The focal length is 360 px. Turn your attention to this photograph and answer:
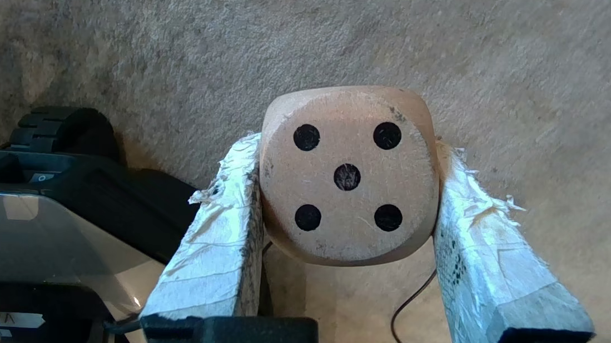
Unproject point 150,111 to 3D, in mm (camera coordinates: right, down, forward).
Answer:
(-221, -85, 517)

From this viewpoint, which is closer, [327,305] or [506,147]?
[506,147]

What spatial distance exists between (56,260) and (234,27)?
0.326 meters

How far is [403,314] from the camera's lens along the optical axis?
0.704 m

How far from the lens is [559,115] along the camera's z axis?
1.598 ft

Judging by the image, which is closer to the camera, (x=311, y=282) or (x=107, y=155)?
(x=107, y=155)

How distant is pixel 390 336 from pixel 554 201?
1.345 feet

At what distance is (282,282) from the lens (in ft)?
2.308

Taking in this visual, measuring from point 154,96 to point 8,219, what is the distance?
9.95 inches

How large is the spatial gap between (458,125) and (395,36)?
0.505 feet

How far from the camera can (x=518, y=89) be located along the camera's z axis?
1.552ft

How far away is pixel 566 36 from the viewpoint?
1.449 feet

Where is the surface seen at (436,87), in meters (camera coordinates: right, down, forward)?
(0.176, -0.113, 0.476)

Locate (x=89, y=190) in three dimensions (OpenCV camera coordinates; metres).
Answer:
(-0.189, 0.016, 0.319)

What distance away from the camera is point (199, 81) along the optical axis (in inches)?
19.47

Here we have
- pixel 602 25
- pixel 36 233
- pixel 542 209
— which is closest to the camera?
pixel 36 233

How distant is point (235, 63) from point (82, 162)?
226 millimetres

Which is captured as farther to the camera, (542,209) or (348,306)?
(348,306)

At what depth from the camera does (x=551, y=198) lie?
548 millimetres

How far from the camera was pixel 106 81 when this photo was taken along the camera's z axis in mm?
502

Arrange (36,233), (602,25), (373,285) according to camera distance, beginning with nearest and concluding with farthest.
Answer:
1. (36,233)
2. (602,25)
3. (373,285)

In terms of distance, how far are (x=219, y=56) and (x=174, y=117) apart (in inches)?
4.45

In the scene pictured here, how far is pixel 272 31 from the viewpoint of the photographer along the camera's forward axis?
1.510 feet
